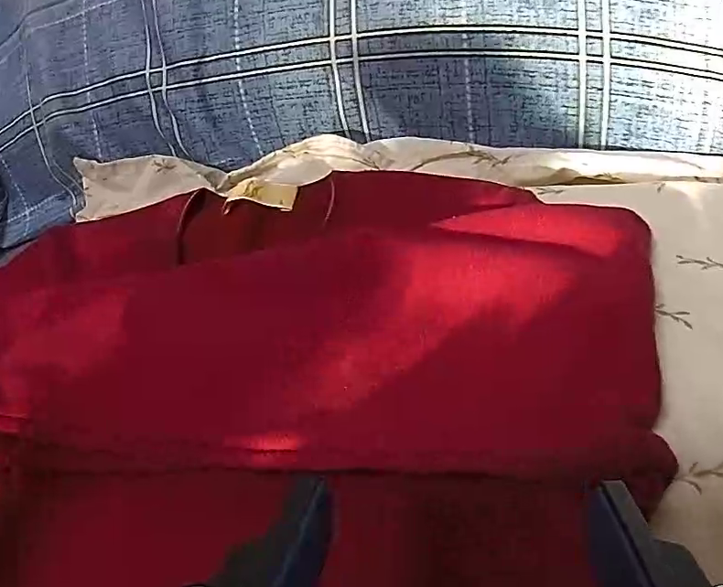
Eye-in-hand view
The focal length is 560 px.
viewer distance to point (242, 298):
24.7 cm
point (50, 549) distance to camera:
18.7 cm
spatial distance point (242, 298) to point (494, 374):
11.8 cm
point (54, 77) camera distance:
41.5 cm
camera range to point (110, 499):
19.9 cm
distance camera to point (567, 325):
19.2 cm
